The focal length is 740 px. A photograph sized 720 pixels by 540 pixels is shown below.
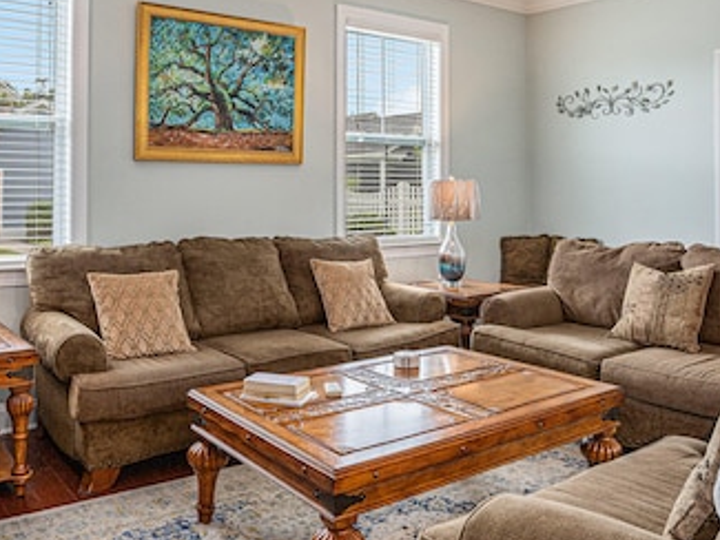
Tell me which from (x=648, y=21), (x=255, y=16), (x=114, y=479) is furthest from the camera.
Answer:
(x=648, y=21)

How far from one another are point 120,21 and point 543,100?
3.47 m

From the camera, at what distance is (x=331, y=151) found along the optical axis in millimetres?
4812

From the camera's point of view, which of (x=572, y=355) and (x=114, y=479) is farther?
(x=572, y=355)

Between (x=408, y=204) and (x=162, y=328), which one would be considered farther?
(x=408, y=204)

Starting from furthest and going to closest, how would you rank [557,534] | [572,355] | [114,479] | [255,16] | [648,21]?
[648,21] → [255,16] → [572,355] → [114,479] → [557,534]

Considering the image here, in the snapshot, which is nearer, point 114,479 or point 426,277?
point 114,479

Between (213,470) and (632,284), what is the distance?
7.90ft

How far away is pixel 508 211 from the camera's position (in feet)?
19.4

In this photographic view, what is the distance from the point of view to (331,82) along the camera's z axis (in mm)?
4755

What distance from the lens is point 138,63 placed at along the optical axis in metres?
3.87

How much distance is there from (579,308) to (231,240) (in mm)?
1997

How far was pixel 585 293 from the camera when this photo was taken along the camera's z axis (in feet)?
14.0

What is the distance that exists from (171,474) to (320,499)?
50.7 inches

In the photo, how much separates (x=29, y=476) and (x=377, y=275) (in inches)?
86.1

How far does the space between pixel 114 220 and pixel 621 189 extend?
3.59 metres

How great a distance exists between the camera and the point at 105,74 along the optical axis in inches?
149

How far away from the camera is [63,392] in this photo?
10.1 ft

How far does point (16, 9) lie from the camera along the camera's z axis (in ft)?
11.5

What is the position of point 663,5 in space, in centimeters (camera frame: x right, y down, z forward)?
(210, -184, 508)

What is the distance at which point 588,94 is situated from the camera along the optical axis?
5.58m

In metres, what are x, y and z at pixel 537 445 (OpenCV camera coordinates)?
(0.58, 0.57, 2.55)

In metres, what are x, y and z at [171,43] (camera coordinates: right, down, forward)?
(-1.06, -1.28, 3.98)
